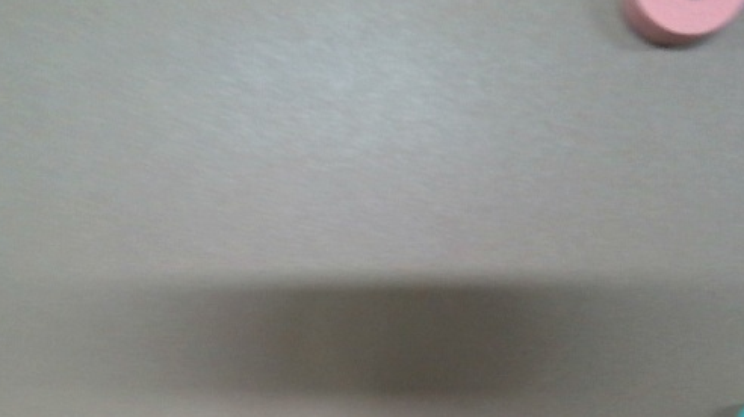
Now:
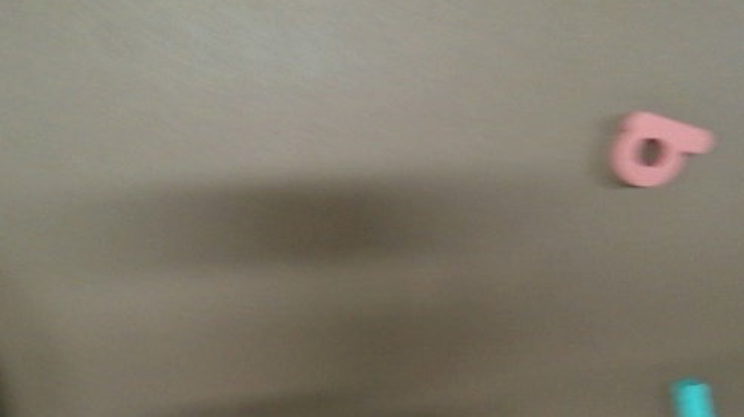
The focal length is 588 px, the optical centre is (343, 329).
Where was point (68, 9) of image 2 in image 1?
out of view
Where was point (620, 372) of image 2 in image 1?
[643, 377]
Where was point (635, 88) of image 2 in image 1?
out of view
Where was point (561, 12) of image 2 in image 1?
out of view
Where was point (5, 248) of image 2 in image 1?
out of view
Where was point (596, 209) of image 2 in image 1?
[600, 81]
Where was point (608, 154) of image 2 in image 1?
out of view
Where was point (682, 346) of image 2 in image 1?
out of view
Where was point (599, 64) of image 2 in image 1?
out of view
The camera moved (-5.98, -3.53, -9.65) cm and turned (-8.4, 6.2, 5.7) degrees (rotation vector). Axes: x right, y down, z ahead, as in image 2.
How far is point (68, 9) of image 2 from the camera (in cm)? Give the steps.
In image 1: out of view, so can't triangulate
Estimated depth ~ 19.2 cm
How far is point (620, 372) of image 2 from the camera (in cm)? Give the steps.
In image 1: (643, 377)
Lens distortion: small
Corrected for the turn = (643, 377) rotated by (8.4, -6.2, -5.7) degrees = (566, 265)
Shift in y = 265 - 372 = -107 px
Pixels from centre = 265 - 329 = -64 px
Depth = (focal length * move down - pixels from centre * move ahead) / shift = (588 * (-3.53) - (-64) * (-9.65)) / (-107) = (-2075.64 - 617.6) / (-107) = -2693.24 / (-107) = 25.2 cm
